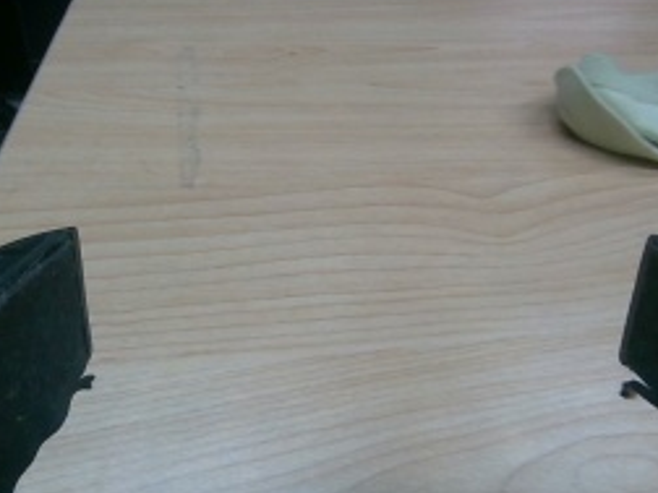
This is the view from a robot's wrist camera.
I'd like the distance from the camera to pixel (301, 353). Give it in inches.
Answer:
6.7
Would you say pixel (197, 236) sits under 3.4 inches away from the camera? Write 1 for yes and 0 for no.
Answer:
0
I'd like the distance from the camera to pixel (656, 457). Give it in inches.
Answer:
6.0
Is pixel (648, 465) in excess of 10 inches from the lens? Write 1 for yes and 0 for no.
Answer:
0
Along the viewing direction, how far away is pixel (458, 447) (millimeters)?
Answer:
150
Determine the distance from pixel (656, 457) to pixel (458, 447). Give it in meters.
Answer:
0.052
